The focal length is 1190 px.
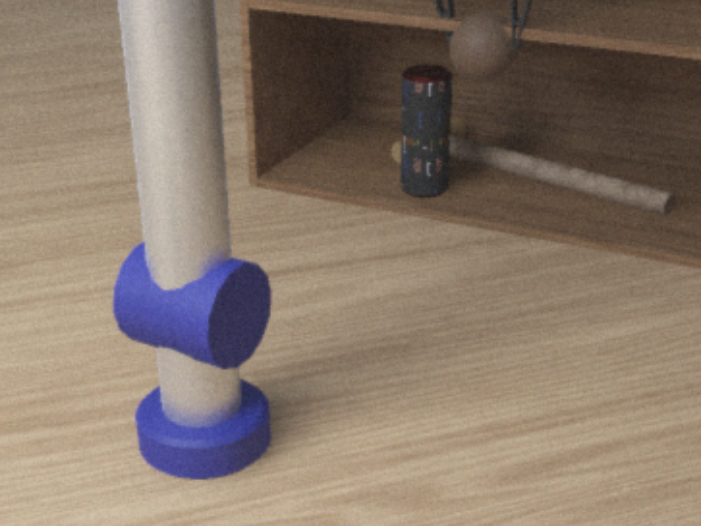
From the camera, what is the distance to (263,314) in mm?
868

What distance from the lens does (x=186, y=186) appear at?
79.2cm

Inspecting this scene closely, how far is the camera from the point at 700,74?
135.1 cm

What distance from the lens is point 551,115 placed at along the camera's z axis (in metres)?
1.447

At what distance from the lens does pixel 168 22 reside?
0.745m

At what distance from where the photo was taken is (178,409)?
870 millimetres

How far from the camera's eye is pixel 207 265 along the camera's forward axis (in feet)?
2.695

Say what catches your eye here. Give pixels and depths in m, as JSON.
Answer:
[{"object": "ball", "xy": [481, 47], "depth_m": 1.169}]

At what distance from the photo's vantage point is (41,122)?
159.1cm
